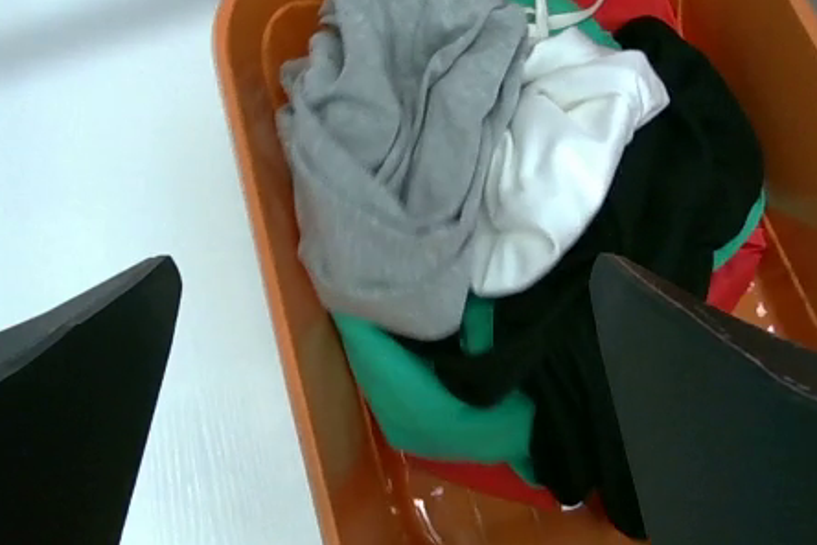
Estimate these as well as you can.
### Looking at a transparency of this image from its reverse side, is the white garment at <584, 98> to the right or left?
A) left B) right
A

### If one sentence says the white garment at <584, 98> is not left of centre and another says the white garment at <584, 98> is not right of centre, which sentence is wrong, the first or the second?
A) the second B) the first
A

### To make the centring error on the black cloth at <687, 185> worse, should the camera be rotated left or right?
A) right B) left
B

